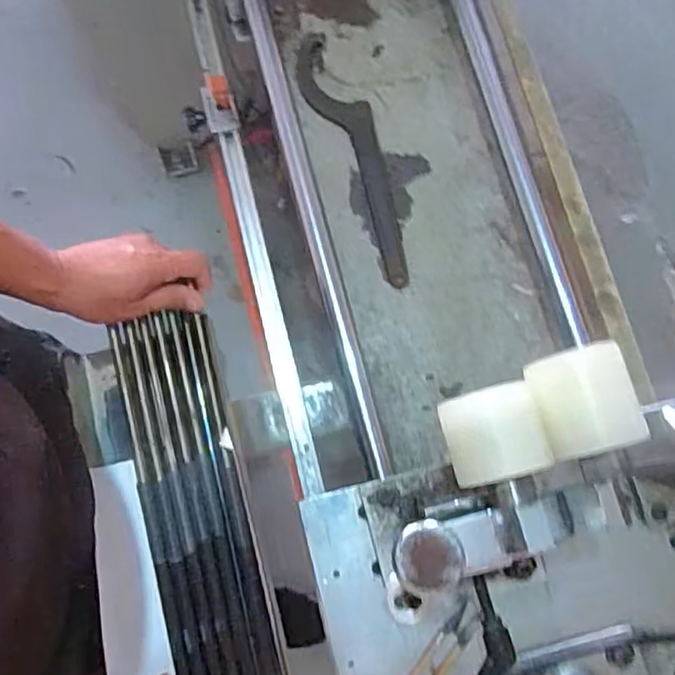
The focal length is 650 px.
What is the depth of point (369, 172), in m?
0.756
